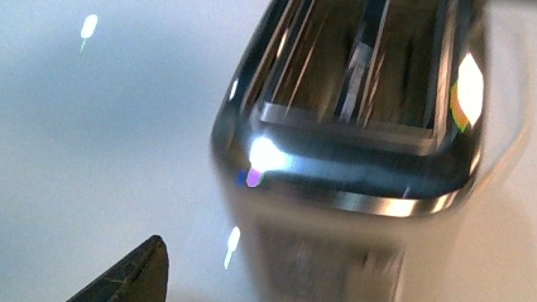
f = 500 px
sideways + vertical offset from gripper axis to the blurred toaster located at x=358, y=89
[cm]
It's 0.6 cm to the right and 5.0 cm down in the gripper's frame.
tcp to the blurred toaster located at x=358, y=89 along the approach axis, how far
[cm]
I'd say 19.5 cm.
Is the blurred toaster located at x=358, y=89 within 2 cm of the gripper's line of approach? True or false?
False
